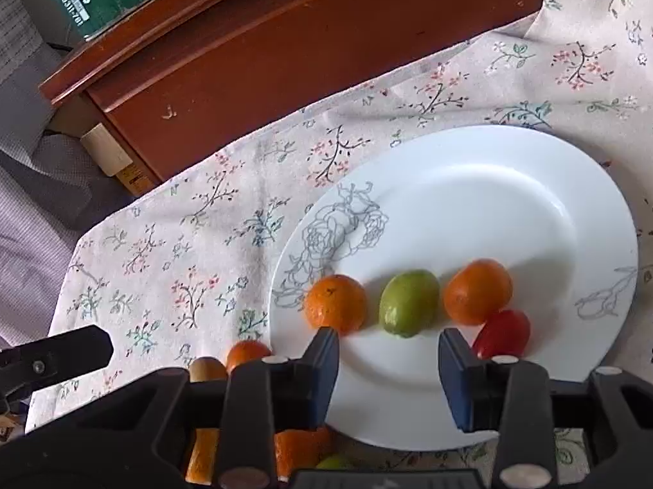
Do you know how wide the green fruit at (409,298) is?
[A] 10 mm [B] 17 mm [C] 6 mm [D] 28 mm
D
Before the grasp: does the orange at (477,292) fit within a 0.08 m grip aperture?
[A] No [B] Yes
B
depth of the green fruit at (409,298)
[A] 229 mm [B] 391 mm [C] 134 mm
A
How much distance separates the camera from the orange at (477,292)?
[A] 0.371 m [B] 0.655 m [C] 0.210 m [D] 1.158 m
C
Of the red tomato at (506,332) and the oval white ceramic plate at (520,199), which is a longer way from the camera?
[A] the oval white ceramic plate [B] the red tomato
A
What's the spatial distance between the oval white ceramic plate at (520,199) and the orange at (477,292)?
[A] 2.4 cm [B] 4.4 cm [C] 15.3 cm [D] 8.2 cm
D
